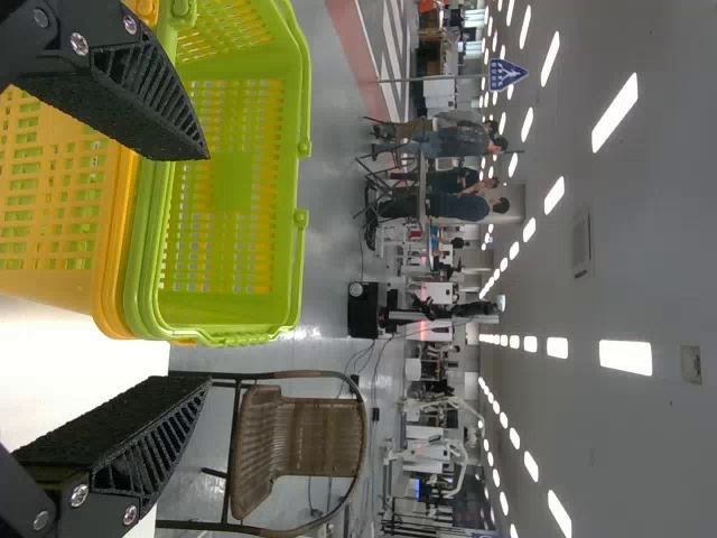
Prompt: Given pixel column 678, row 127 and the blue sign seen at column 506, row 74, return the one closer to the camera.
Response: pixel column 678, row 127

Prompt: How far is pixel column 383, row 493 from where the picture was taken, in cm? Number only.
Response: 704.7

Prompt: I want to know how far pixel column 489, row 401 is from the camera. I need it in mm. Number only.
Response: 9162

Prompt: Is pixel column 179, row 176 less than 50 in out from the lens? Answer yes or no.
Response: yes

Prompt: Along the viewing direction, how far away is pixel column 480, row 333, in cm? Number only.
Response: 939.5

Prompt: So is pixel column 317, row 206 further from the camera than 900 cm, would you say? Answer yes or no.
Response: no

